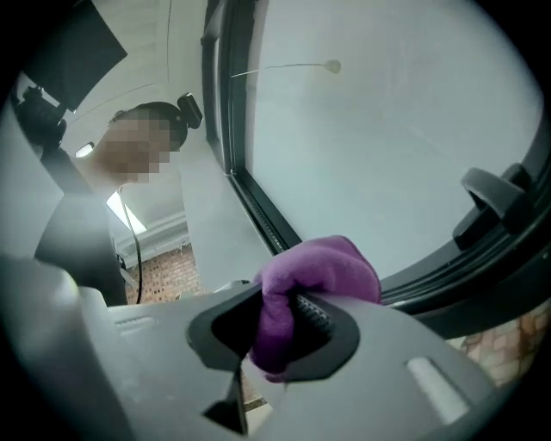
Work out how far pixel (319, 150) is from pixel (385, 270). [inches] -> 12
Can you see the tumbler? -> nope
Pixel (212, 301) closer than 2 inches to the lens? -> nope
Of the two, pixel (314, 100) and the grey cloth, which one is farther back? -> no grey cloth in this image
